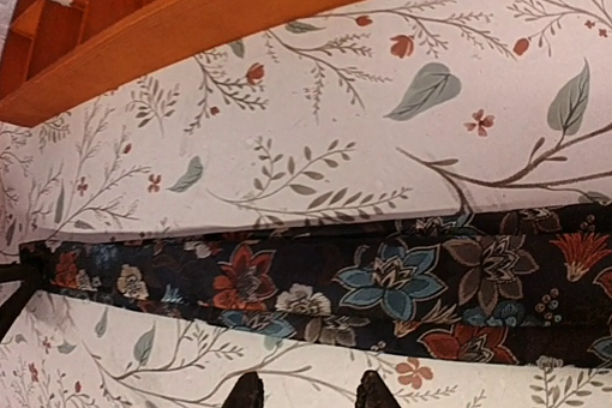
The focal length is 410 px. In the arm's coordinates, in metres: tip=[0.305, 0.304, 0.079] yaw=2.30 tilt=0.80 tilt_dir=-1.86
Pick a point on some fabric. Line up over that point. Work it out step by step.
Fabric: pixel (580, 286)
Where the gripper would land: (385, 341)
Offset right in the picture ≈ 0.072 m
Offset up in the picture ≈ 0.018 m
Picture right, in the arm's axes = (cos(yaw), sin(yaw)) = (cos(2.30), sin(2.30)) = (-0.666, 0.746)
Picture up, in the arm's axes = (-sin(yaw), cos(yaw)) = (-0.746, -0.666)
Move = offset right · picture right + offset up · picture up = 0.072 · (-0.666, 0.746) + 0.018 · (-0.746, -0.666) = (-0.061, 0.042) m
Target = tip + move = (0.305, 0.304) + (-0.061, 0.042) = (0.244, 0.346) m
Distance to move = √((-0.061)² + 0.042²) = 0.074 m
Already lined up (within 0.02 m)? 0.074 ≥ 0.02, so no
